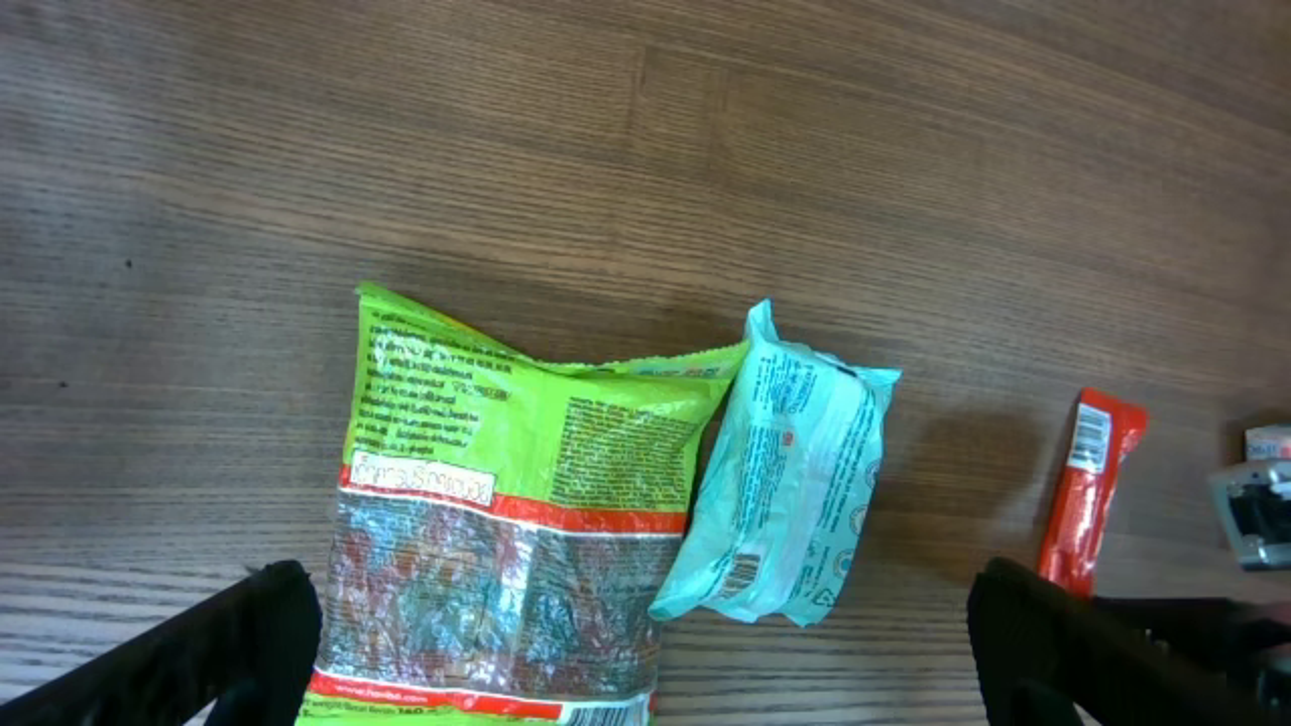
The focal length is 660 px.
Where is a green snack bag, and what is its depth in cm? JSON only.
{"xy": [505, 545], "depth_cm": 23.2}
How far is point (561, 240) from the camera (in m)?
0.259
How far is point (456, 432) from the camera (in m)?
0.226
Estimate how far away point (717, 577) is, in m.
0.242
